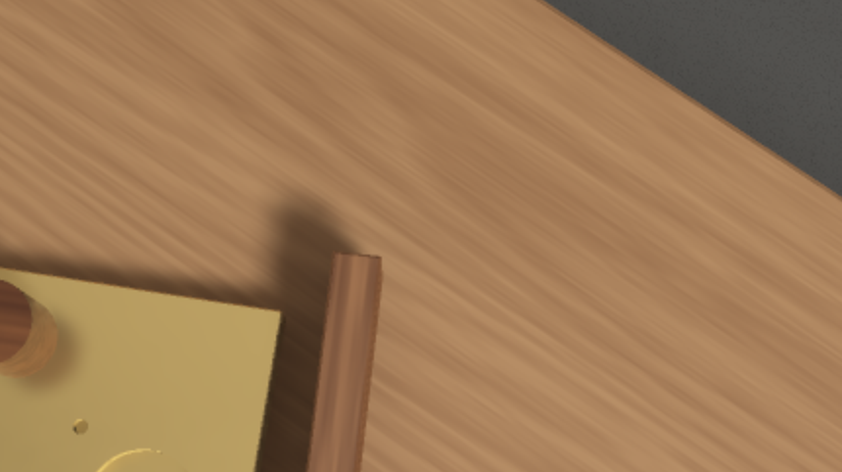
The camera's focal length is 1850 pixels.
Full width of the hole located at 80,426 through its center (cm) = 0.5
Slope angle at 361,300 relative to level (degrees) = 0
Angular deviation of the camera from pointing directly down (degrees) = 9
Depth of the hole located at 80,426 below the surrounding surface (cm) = 0.5
